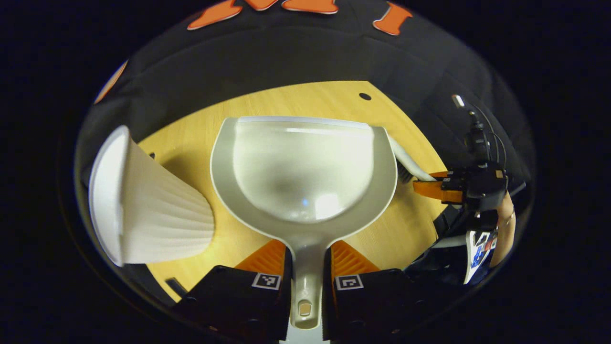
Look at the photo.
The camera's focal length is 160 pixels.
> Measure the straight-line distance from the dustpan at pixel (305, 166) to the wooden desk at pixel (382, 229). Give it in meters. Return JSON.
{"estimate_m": 0.240}
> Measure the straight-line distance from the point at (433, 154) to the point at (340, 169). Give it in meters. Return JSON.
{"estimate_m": 0.422}
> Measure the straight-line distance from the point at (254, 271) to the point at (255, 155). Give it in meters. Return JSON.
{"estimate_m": 0.134}
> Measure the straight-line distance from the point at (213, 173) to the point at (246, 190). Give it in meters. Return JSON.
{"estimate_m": 0.043}
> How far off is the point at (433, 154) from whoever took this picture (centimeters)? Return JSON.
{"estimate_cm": 36.0}
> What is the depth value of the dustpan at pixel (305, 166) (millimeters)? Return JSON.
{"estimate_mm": 170}
